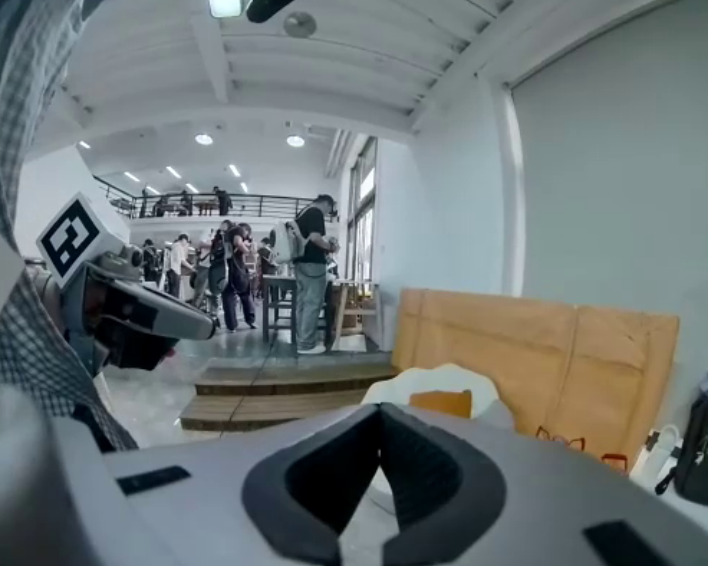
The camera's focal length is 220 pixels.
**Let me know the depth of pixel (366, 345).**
Approx. 245 centimeters

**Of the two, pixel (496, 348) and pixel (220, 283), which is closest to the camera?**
Pixel (496, 348)

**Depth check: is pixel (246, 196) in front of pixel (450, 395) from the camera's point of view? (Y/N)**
N

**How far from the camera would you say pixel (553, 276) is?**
Approx. 88 centimeters

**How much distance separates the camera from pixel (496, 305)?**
Approx. 104 centimeters

